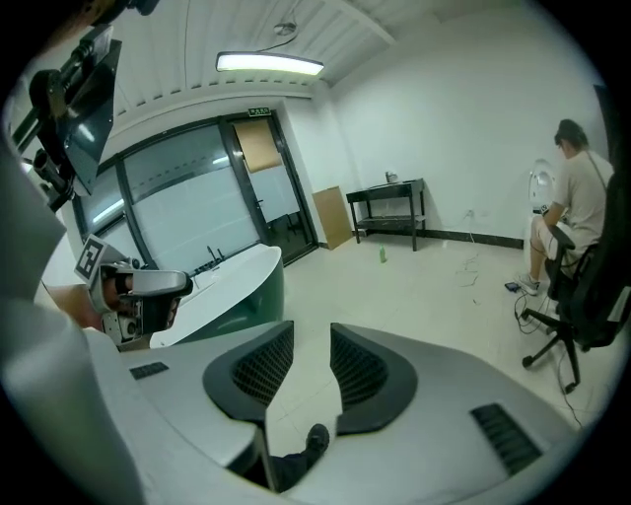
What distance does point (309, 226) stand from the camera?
266.3 centimetres

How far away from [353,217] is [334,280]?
3.606 feet

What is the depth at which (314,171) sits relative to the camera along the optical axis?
85.81 inches

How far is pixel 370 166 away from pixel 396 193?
863mm

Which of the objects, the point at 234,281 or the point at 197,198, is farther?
the point at 197,198

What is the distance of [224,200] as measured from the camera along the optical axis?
1.845 metres

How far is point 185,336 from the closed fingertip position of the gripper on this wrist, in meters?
0.987

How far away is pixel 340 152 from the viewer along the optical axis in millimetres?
2117

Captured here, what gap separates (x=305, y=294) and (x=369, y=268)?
80.5 centimetres

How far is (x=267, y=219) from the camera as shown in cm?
223.3

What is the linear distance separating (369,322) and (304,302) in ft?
2.300

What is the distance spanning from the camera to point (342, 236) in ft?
8.627

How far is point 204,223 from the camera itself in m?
1.740

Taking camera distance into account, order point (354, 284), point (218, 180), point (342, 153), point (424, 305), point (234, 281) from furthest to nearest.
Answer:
point (342, 153), point (218, 180), point (354, 284), point (234, 281), point (424, 305)

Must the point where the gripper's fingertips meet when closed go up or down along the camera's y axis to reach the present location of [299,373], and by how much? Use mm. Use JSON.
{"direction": "down", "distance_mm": 753}

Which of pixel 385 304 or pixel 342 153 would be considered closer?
pixel 385 304

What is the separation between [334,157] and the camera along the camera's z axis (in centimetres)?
224.3

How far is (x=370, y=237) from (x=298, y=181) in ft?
5.143

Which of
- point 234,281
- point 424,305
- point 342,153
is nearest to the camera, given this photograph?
point 424,305

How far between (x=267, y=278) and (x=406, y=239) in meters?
2.082

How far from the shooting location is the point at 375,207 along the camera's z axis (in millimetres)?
2365

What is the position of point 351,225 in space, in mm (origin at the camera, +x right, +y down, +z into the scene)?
(727, -482, 2717)

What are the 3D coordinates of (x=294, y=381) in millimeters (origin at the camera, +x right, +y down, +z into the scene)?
(-118, 835, 770)

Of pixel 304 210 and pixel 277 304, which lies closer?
pixel 277 304

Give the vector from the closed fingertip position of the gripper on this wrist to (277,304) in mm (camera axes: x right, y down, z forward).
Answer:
(-237, 316, 877)

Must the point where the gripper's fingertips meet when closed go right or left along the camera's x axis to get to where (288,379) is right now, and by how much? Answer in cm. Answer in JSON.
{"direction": "left", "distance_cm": 15.2}

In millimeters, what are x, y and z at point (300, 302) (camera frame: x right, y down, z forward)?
(-133, 543, 1524)
